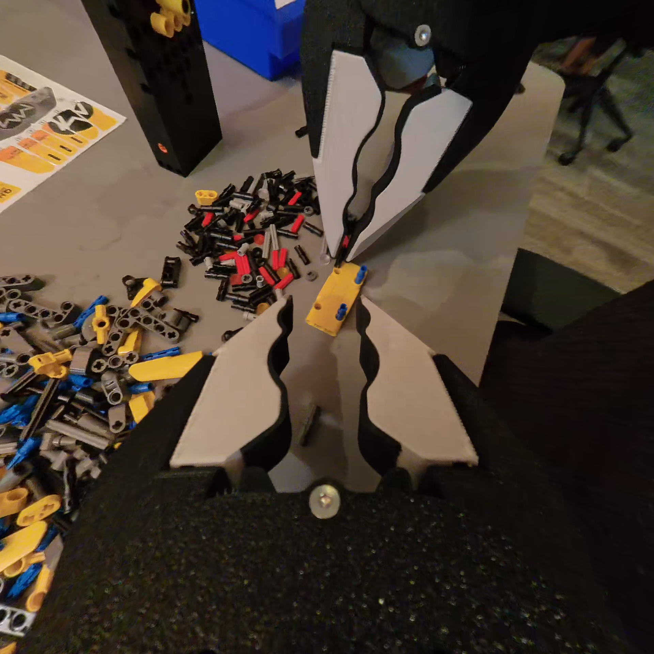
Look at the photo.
The distance from the camera to the point at (183, 355) is 6.4 inches.
The point at (445, 181) and the point at (248, 520) are 11.7 inches apart.
The point at (445, 181) has a depth from the camera of 10.2 inches.
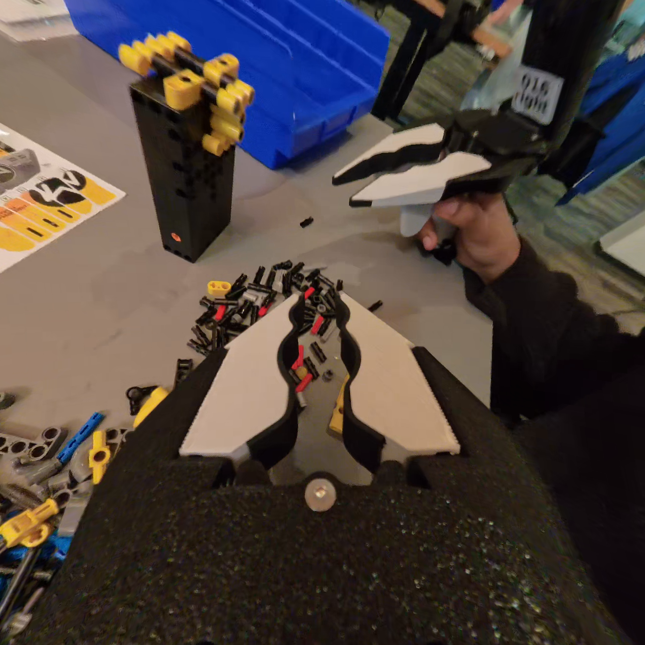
The distance from the camera to the point at (606, 573) is 5.8 inches.
The point at (190, 330) and the point at (407, 115) are 117.6 inches apart.
The point at (469, 188) has a depth from the camera of 7.6 inches.
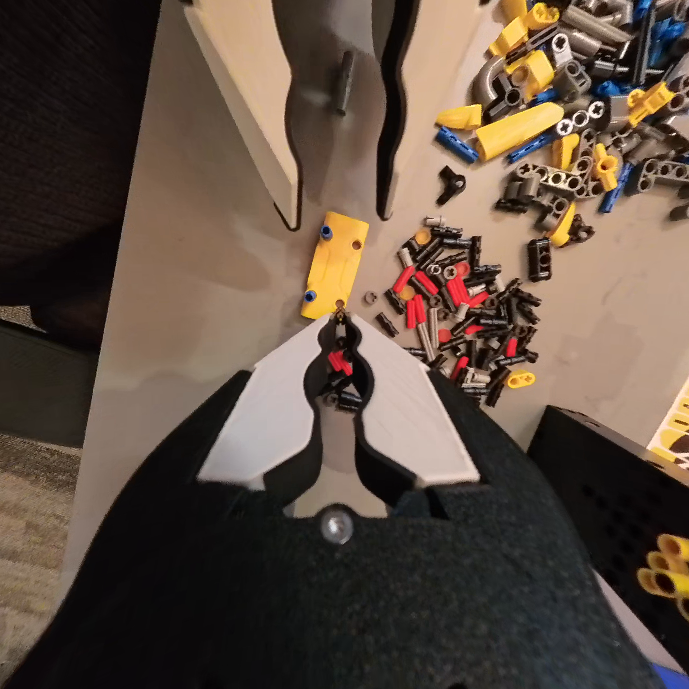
The distance from the camera to the point at (10, 589) is 42.2 inches.
The point at (334, 500) and the point at (220, 383) are 4.3 inches apart.
The point at (651, 629) has a depth from the camera of 4.3 inches.
